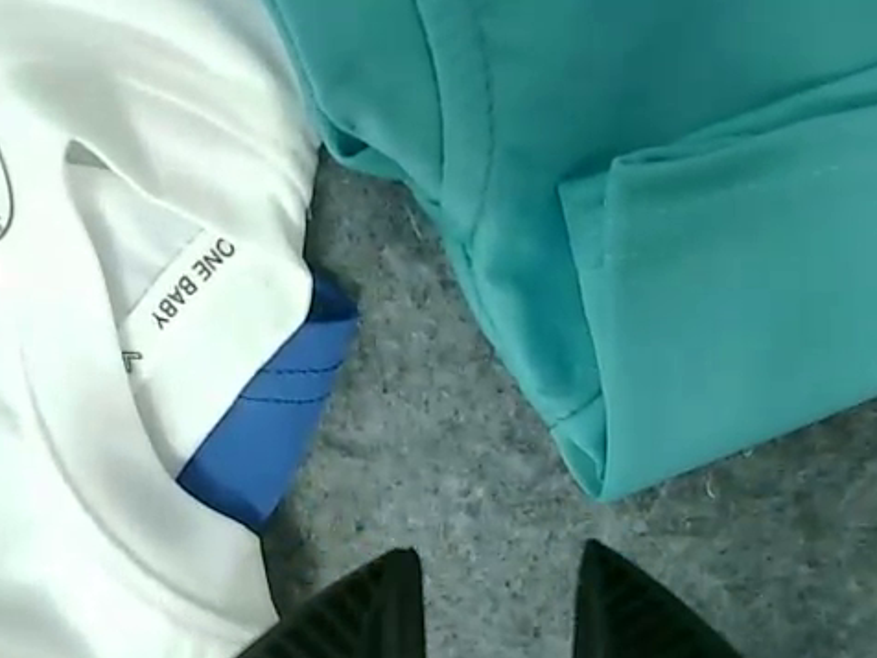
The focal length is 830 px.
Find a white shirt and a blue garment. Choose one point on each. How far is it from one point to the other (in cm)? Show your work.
White shirt: at (54, 362), depth ≈ 16.0 cm
Blue garment: at (277, 413), depth ≈ 17.1 cm
Difference across the image ≈ 4.1 cm
Depth difference = 17.1 - 16.0 = 1.1 cm
Total distance = √(difference across the image² + depth difference²) = √(4.1² + 1.1²) = 4.2 cm
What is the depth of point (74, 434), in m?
0.161
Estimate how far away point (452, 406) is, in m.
0.186
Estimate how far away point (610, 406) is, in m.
0.162
